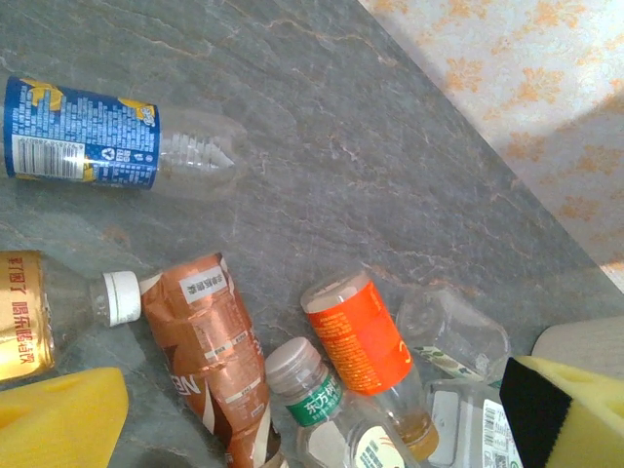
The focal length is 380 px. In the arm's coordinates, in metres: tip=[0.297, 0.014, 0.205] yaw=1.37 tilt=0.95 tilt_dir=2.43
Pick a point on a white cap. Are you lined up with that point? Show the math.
White cap: pixel (122, 285)
Where the gripper would land if it went straight down: (144, 373)
Error right in the image ~ -0.027 m
Error up in the image ~ 0.047 m
Image right, in the arm's axes = (cos(yaw), sin(yaw)) = (cos(1.37), sin(1.37)) = (0.199, 0.980)
Image up, in the arm's axes = (-sin(yaw), cos(yaw)) = (-0.980, 0.199)
Move = error right * image right + error up * image up = -0.027 * (0.199, 0.980) + 0.047 * (-0.980, 0.199) = (-0.051, -0.017) m
Target = tip + move = (0.297, 0.014) + (-0.051, -0.017) = (0.246, -0.003) m
Length of the move = sqrt((-0.051)**2 + (-0.017)**2) = 0.054 m
Lined up (within 0.02 m)? 0.054 >= 0.02, so no
